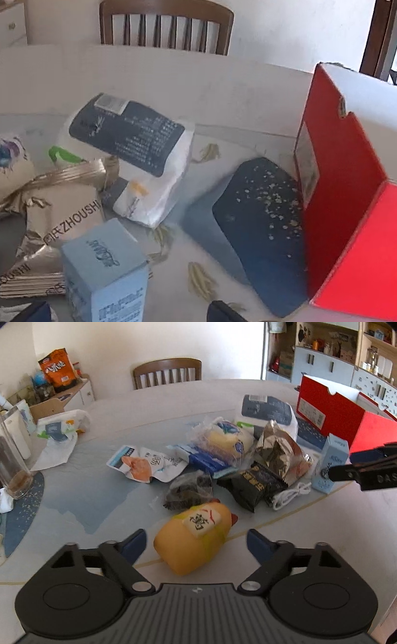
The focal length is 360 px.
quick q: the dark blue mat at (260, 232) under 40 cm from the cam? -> Yes.
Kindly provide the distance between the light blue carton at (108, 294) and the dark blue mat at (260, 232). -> 17 cm.
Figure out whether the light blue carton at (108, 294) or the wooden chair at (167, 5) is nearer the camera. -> The light blue carton.
